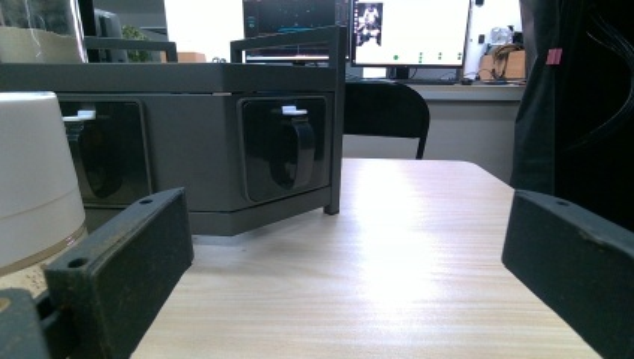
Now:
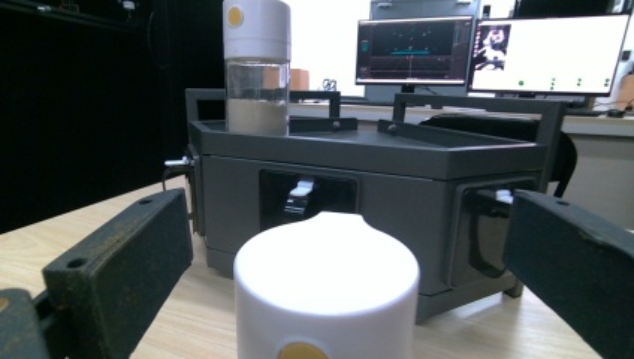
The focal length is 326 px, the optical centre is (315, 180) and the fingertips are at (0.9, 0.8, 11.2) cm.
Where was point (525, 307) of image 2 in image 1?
[339, 220]
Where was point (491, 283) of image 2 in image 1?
[301, 200]
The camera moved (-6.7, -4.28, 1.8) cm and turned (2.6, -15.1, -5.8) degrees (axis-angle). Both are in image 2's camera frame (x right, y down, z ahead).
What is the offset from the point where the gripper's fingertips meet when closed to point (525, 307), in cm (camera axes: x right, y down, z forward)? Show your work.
In image 1: (339, 220)
Lens distortion: small
Corrected for the turn = (339, 220) rotated by (-2.6, 15.1, 5.8) degrees = (424, 245)
Parallax in x = 424 - 525 = -101 px
Pixels from centre = 424 - 315 = 109 px
Depth = (focal length * move right - pixels from centre * move ahead) / parallax = (326 * (-6.7) - 109 * 1.8) / (-101) = (-2184.2 - 196.2) / (-101) = -2380.4 / (-101) = 23.6 cm
Right of the camera: about 15.4 cm
Down from the camera: about 9.3 cm
Offset = (right, down, depth) - fingertips = (15.4, 9.3, 23.6) - (0.9, 0.8, 11.2) = (14.5, 8.5, 12.4) cm
Between the fingers? no
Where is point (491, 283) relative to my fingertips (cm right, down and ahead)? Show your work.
In image 1: (301, 200)
Lens distortion: small
Corrected for the turn = (301, 200) rotated by (-2.6, 15.1, 5.8) degrees = (385, 218)
Parallax in x = 385 - 491 = -106 px
Pixels from centre = 385 - 315 = 70 px
Depth = (focal length * move right - pixels from centre * move ahead) / parallax = (326 * (-6.7) - 70 * 1.8) / (-106) = (-2184.2 - 126) / (-106) = -2310.2 / (-106) = 21.8 cm
Right of the camera = (x - centre x) * depth / focal length = (491 - 315) * 21.8 / 326 = 11.8 cm
Down from the camera = (y - centre y) * depth / focal length = (283 - 180) * 21.8 / 326 = 6.9 cm
Offset = (right, down, depth) - fingertips = (11.8, 6.9, 21.8) - (0.9, 0.8, 11.2) = (10.9, 6.1, 10.6) cm
Between the fingers? no
